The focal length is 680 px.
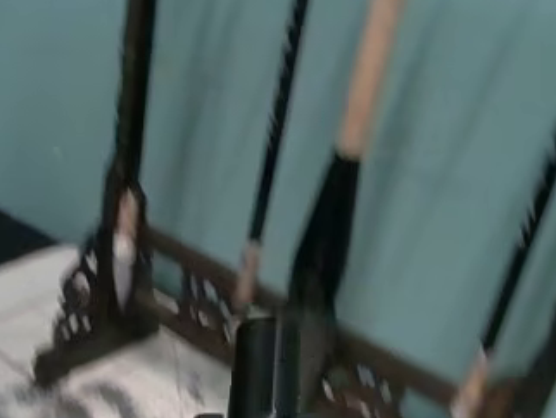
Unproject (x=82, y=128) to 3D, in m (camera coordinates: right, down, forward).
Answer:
(-0.161, -0.066, 0.548)

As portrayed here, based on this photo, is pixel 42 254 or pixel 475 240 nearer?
pixel 475 240

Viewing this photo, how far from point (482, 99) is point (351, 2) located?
0.312ft

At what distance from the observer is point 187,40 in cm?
47.2

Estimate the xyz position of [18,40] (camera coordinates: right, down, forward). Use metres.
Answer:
(-0.217, -0.140, 0.553)

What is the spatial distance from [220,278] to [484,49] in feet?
0.644

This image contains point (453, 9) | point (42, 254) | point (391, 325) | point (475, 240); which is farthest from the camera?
point (42, 254)

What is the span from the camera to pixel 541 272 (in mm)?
400

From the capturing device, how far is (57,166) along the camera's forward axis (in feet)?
1.887

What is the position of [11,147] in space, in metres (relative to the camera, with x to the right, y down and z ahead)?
(-0.241, -0.055, 0.598)

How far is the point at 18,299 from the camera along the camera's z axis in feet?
1.490

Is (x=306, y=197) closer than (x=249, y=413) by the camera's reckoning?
No

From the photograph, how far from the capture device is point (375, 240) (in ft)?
1.476

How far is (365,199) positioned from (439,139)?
6.4 cm

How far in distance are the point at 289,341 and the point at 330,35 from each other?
0.285 meters

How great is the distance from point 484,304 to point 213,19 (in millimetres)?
254

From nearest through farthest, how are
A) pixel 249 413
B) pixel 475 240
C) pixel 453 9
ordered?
1. pixel 249 413
2. pixel 453 9
3. pixel 475 240

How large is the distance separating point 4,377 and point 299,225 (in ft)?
0.697

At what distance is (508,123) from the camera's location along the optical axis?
0.387m

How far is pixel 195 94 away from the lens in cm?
48.2

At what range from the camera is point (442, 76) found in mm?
396

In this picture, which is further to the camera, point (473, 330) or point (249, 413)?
point (473, 330)

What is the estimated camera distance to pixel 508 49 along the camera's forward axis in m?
0.375
